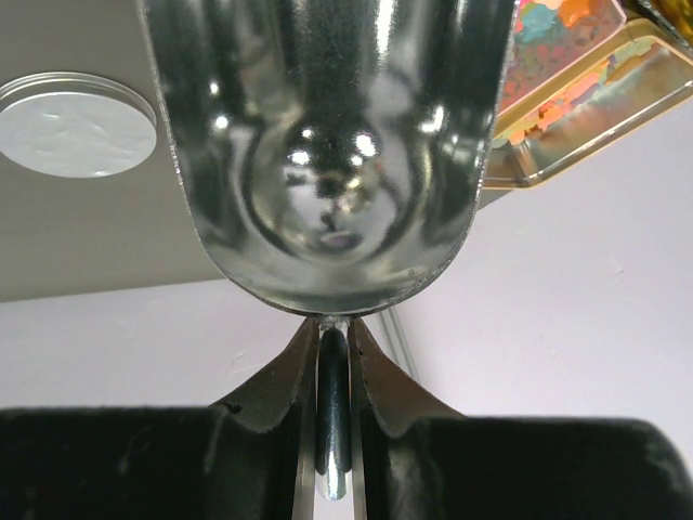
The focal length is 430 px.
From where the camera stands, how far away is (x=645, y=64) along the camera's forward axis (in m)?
0.384

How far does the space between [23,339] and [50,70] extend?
16.28 inches

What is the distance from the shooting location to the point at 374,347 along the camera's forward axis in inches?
4.29

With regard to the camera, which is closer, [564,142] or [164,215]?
[164,215]

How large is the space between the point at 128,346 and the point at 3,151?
0.377 metres

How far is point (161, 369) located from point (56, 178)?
36.0 centimetres

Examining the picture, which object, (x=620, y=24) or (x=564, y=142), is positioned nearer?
(x=620, y=24)

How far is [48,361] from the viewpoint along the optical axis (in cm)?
50.9

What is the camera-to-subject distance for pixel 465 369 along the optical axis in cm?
77.8

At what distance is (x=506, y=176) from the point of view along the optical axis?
468 mm

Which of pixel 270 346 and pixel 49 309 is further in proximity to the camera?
pixel 270 346

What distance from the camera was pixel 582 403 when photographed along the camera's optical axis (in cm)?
62.6

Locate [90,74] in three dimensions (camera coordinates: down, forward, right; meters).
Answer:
(-0.101, 0.224, -0.137)

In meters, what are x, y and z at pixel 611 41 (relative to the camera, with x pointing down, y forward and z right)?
(-0.134, 0.253, 0.160)

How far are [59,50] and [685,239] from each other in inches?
25.37

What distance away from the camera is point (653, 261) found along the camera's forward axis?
54.4 centimetres

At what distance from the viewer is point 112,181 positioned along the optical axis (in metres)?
0.319
